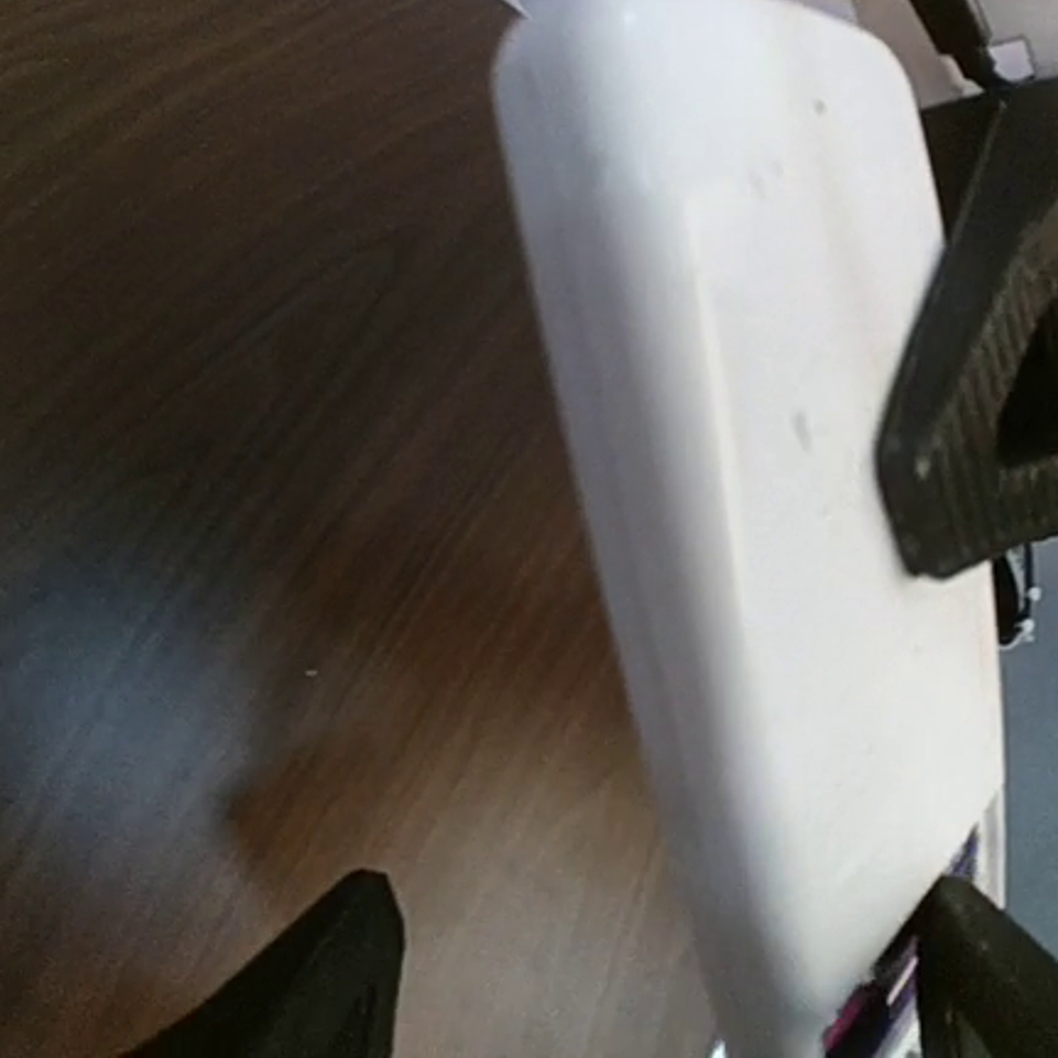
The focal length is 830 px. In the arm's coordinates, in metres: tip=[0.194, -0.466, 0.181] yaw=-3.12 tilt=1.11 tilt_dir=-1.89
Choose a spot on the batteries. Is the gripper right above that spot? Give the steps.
Batteries: at (885, 1017)
Spot straight below the gripper: (657, 922)
Gap right in the image ≈ 0.020 m
Gap up in the image ≈ -0.013 m
Image right, in the arm's axes = (cos(yaw), sin(yaw)) = (cos(-3.12), sin(-3.12)) = (-1.000, -0.022)
Image up, in the arm's axes = (-sin(yaw), cos(yaw)) = (0.022, -1.000)
Move = gap right · image right + gap up · image up = 0.020 · (-1.000, -0.022) + (-0.013) · (0.022, -1.000) = (-0.020, 0.013) m
Goal = tip + move = (0.194, -0.466) + (-0.020, 0.013) = (0.174, -0.453) m
Distance to move = √((-0.020)² + 0.013²) = 0.024 m
Lined up (within 0.02 m)? 0.024 ≥ 0.02, so no
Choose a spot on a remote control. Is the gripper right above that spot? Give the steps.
Remote control: at (750, 446)
Spot straight below the gripper: (657, 922)
Gap right in the image ≈ -0.025 m, ignoring height (the point only appears right of the landing spot because of the viewpoint)
Gap up in the image ≈ 0.030 m
Image right, in the arm's axes = (cos(yaw), sin(yaw)) = (cos(-3.12), sin(-3.12)) = (-1.000, -0.022)
Image up, in the arm's axes = (-sin(yaw), cos(yaw)) = (0.022, -1.000)
Move = gap right · image right + gap up · image up = -0.025 · (-1.000, -0.022) + 0.030 · (0.022, -1.000) = (0.026, -0.029) m
Goal = tip + move = (0.194, -0.466) + (0.026, -0.029) = (0.220, -0.495) m
Distance to move = √(0.026² + (-0.029)²) = 0.039 m
Lined up (within 0.02 m)? 0.039 ≥ 0.02, so no
